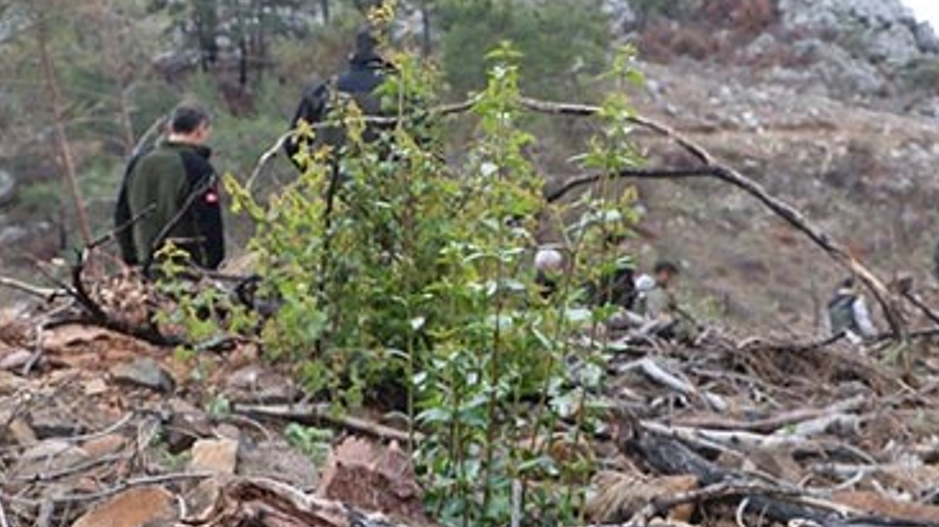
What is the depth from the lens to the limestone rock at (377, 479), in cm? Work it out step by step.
Edge pixels: (321, 474), (423, 503)
Actual size parallel to the image plane ≈ 20.4 cm
Apparent size = √((423 − 321)² + (503 − 474)²) = 106 px
Focal length ≈ 1250 px
Depth = focal length × actual size / apparent size = 1250 × 20.4 / 106 = 240.6 cm
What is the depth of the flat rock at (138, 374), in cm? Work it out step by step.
Edge pixels: (111, 369), (176, 383)
Actual size parallel to the image plane ≈ 19.0 cm
Apparent size = √((176 − 111)² + (383 − 369)²) = 66 px
Depth = focal length × actual size / apparent size = 1250 × 19.0 / 66 = 359.8 cm
